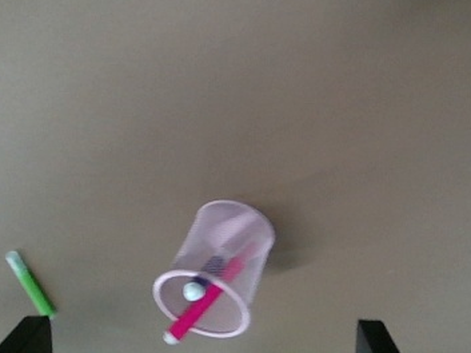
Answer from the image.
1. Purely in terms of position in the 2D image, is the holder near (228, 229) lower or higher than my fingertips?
higher
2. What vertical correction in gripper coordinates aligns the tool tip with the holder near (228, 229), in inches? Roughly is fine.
down by 2 inches
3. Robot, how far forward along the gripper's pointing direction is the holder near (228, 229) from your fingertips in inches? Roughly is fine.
12 inches
